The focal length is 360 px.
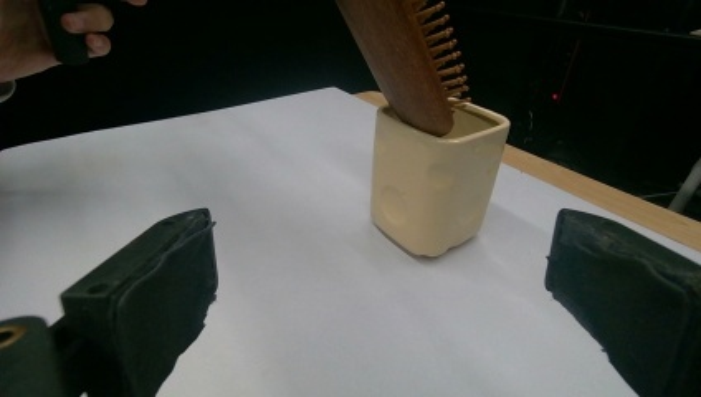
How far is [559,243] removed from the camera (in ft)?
0.274

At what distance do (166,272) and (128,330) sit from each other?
0.49 inches

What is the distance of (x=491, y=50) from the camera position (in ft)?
4.869

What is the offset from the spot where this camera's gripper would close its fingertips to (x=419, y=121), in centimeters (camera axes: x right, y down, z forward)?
(3.8, -5.8, 12.9)

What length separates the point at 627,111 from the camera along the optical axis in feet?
4.523

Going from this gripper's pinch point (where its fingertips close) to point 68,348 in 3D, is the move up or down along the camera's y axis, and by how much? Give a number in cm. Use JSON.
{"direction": "down", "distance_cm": 1.7}

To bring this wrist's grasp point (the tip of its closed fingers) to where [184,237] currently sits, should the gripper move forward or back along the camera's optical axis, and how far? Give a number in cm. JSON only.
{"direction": "back", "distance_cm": 3.6}

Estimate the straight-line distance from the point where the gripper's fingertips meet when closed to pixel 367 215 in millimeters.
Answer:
235

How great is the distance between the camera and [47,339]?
53 mm

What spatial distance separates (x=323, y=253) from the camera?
30.1cm

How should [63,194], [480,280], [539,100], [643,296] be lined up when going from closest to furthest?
[643,296] → [480,280] → [63,194] → [539,100]

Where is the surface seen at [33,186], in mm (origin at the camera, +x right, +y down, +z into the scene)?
(-331, -13, 374)

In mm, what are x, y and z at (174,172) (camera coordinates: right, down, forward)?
(-199, -29, 406)

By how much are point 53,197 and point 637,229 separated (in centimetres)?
58.2

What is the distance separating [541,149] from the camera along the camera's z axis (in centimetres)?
181.8

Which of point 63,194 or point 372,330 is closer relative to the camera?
point 372,330

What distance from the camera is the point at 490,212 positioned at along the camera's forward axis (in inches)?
14.06

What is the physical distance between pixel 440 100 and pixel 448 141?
2.7cm

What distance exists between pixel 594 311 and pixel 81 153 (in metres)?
0.531

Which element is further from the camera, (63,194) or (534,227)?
(63,194)

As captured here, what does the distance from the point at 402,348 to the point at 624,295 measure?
0.590ft

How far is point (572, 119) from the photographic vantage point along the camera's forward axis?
1.684 m

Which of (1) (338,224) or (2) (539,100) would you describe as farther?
(2) (539,100)

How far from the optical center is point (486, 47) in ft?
4.871

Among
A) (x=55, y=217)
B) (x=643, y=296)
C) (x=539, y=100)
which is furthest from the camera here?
(x=539, y=100)

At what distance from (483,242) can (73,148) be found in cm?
49.3

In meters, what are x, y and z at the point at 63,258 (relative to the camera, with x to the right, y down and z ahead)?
(-0.232, 0.049, 0.289)
